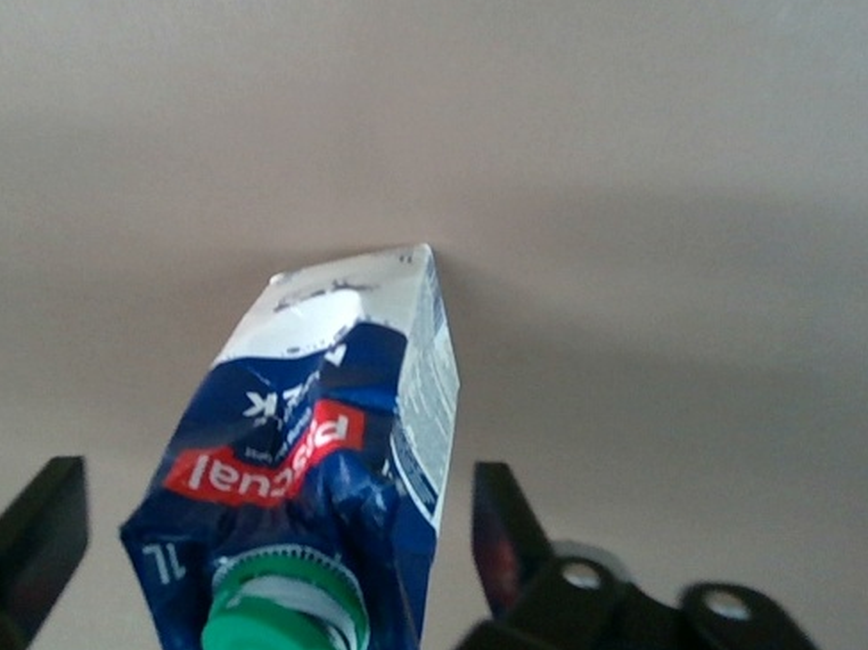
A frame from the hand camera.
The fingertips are 15.5 cm off the table.
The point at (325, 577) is 18.9 cm above the table.
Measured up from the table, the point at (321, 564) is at 18.7 cm.
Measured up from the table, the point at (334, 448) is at 16.4 cm.
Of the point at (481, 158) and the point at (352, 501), the point at (481, 158) is lower.
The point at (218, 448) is 15.4 cm above the table.
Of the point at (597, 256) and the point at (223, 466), the point at (223, 466) is higher.
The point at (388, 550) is 18.0 cm above the table.
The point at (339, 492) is 17.6 cm above the table.
